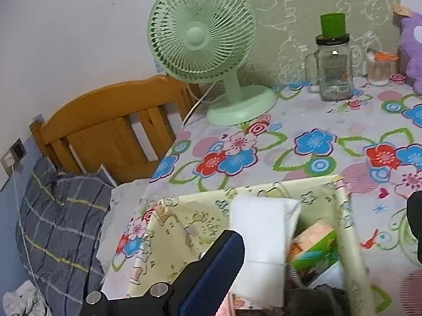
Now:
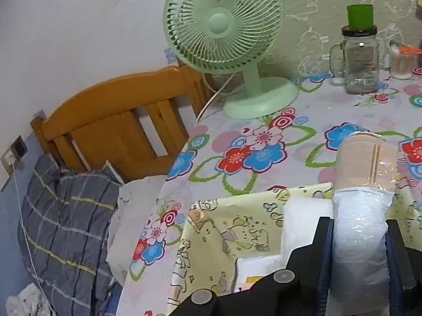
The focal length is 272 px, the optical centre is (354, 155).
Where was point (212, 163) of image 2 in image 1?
[191, 167]
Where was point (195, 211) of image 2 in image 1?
[160, 206]
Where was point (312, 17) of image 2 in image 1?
[290, 26]
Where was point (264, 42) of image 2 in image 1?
[239, 53]
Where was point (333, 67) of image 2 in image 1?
[309, 75]
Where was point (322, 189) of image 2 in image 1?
[265, 189]
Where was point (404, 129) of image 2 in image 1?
[372, 134]
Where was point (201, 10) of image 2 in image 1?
[179, 24]
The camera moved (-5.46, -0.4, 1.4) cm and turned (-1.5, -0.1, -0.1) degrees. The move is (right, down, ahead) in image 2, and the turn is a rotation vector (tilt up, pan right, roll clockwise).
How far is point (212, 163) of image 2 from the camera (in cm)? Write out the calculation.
Match in image 1: (191, 167)
Lens distortion: too large to triangulate
Depth ≈ 41.6 cm
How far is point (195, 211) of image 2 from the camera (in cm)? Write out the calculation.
Match in image 1: (160, 206)
Lens distortion: too large to triangulate
Depth ≈ 20.9 cm
